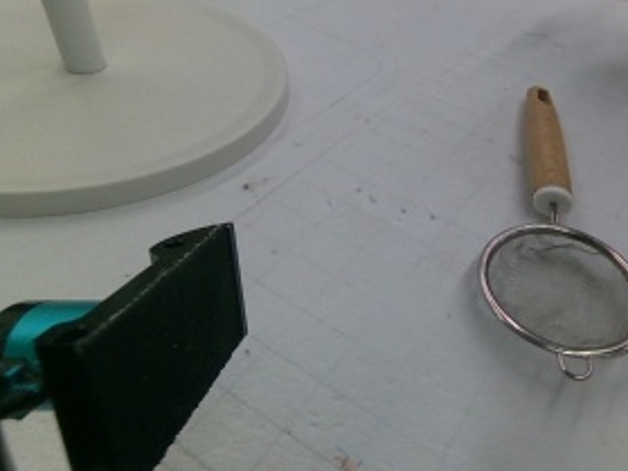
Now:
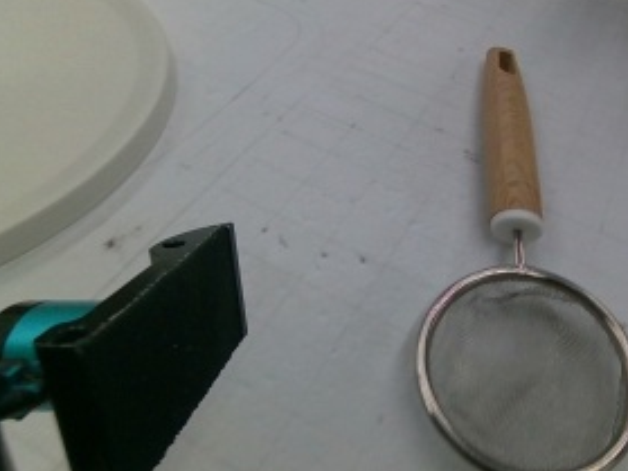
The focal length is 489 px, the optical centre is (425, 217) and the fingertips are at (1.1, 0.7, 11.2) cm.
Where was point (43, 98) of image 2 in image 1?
[196, 90]
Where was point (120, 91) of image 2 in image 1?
[252, 90]
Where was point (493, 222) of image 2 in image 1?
[535, 195]
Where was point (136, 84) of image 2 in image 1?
[263, 86]
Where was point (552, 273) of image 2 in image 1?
[580, 232]
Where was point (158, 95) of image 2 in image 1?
[279, 97]
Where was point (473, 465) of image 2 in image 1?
[524, 339]
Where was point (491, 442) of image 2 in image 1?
[537, 332]
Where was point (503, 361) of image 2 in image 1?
[541, 291]
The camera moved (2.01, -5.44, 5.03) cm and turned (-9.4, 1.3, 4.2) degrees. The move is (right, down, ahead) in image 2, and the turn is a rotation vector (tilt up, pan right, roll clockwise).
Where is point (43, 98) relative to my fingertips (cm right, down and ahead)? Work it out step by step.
Match in image 1: (196, 90)
Lens distortion: small
With the camera's turn undone = (196, 90) rotated by (9.4, -1.3, -4.2) degrees = (156, 17)
Shift in x = 156 − 43 = 113 px
Pixels from centre = 156 − 425 = -269 px
Depth = (focal length × move right − pixels from centre × move ahead) ÷ shift = (489 × 2.01 − (-269) × 5.03) ÷ 113 = (982.89 − (-1353.07)) ÷ 113 = 2335.96 ÷ 113 = 20.7 cm
Right of the camera ≈ -16.4 cm
Down from the camera ≈ -5.1 cm
Offset = (right, down, depth) − fingertips = (-16.4, -5.1, 20.7) − (1.1, 0.7, 11.2) = (-17.5, -5.8, 9.5) cm
Between the fingers? no
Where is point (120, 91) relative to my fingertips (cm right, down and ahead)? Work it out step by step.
Match in image 1: (252, 90)
Lens distortion: small
With the camera's turn undone = (252, 90) rotated by (9.4, -1.3, -4.2) degrees = (217, 13)
Shift in x = 217 − 120 = 97 px
Pixels from centre = 217 − 425 = -208 px
Depth = (focal length × move right − pixels from centre × move ahead) ÷ shift = (489 × 2.01 − (-208) × 5.03) ÷ 97 = (982.89 − (-1046.24)) ÷ 97 = 2029.13 ÷ 97 = 20.9 cm
Right of the camera ≈ -13.2 cm
Down from the camera ≈ -5.4 cm
Offset = (right, down, depth) − fingertips = (-13.2, -5.4, 20.9) − (1.1, 0.7, 11.2) = (-14.3, -6.1, 9.7) cm
Between the fingers? no
